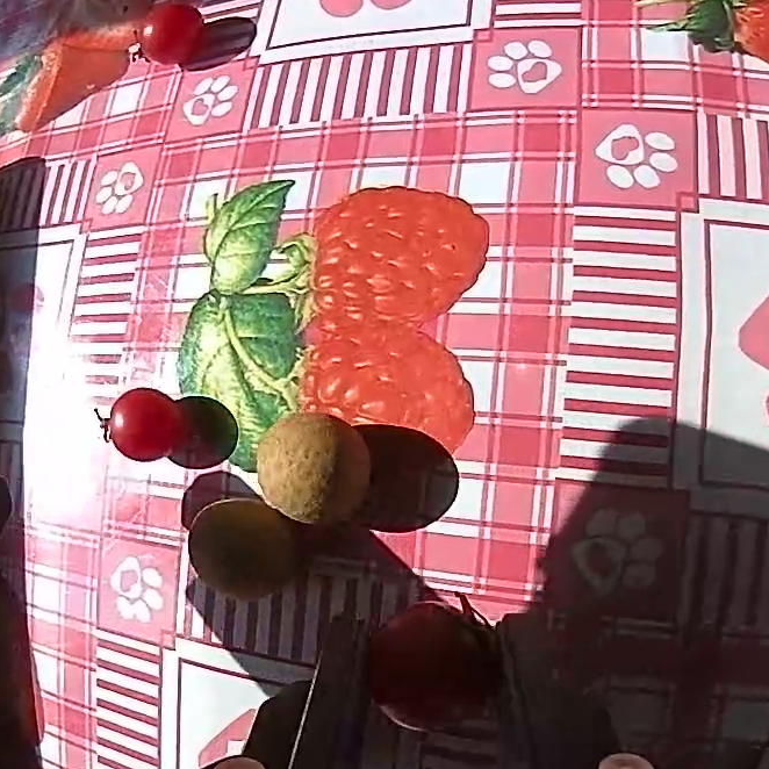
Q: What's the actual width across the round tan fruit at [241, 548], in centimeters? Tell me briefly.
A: The span of the round tan fruit at [241, 548] from edge to edge is 2.6 centimeters.
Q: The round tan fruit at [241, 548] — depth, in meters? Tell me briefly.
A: The estimated depth of the round tan fruit at [241, 548] from the camera is 0.159 meters.
